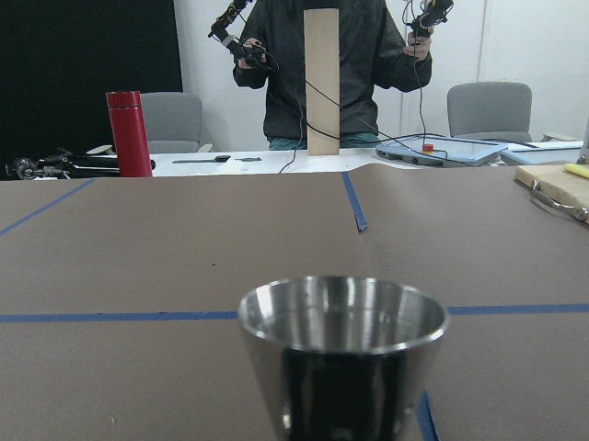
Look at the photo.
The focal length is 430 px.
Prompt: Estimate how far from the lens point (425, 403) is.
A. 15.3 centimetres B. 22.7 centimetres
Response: B. 22.7 centimetres

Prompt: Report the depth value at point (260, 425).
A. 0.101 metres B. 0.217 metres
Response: B. 0.217 metres

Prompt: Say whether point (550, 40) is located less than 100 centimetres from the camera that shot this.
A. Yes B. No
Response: B. No

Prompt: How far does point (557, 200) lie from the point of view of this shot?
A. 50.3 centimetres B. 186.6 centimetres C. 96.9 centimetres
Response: A. 50.3 centimetres

